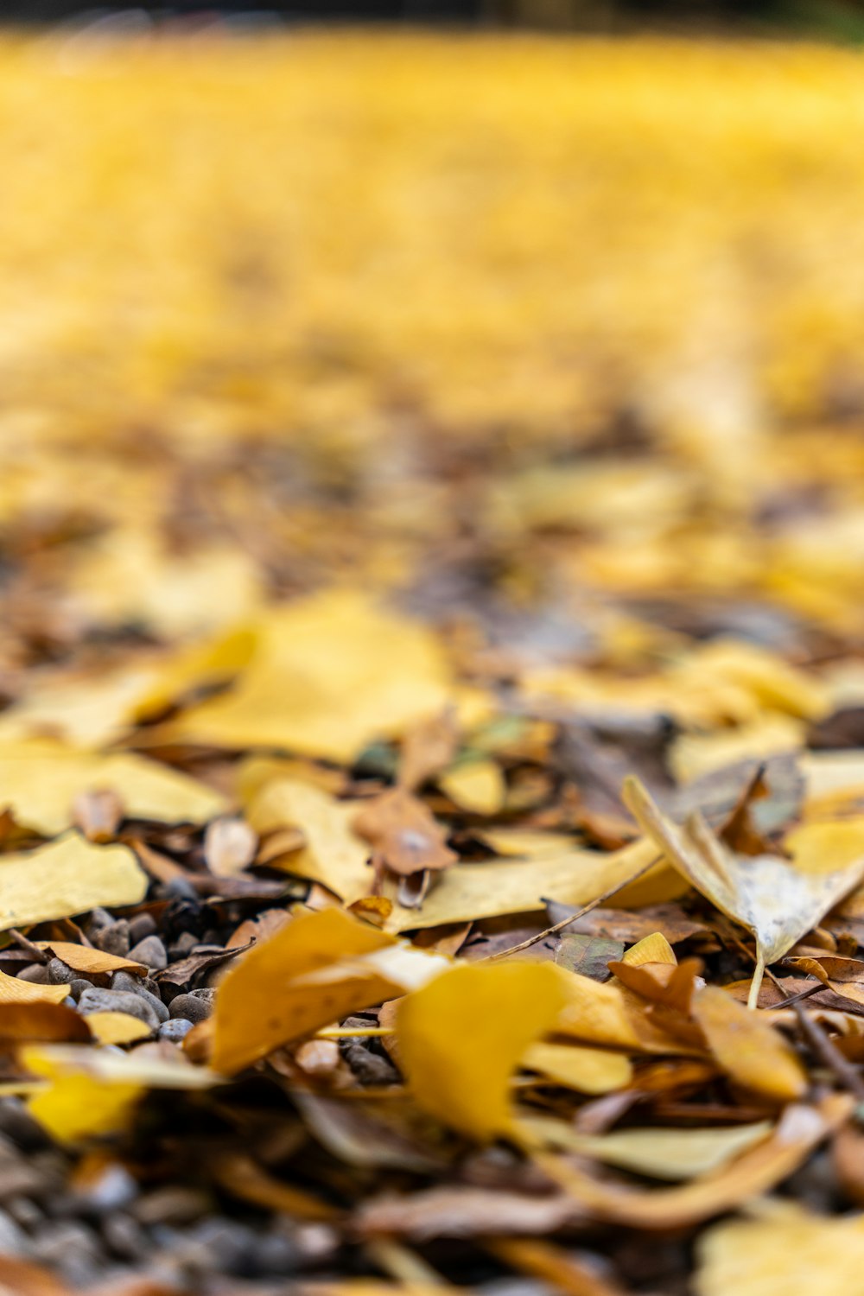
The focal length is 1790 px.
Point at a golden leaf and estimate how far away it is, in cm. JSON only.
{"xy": [474, 1039], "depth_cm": 30.6}
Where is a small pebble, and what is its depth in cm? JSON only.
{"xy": [119, 1005], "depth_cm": 35.1}
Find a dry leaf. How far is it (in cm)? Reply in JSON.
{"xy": [710, 1186], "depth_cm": 30.3}
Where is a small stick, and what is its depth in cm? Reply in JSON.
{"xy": [571, 917], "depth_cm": 37.9}
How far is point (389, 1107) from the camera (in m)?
0.321
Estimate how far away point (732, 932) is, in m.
0.382
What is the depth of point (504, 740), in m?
0.513
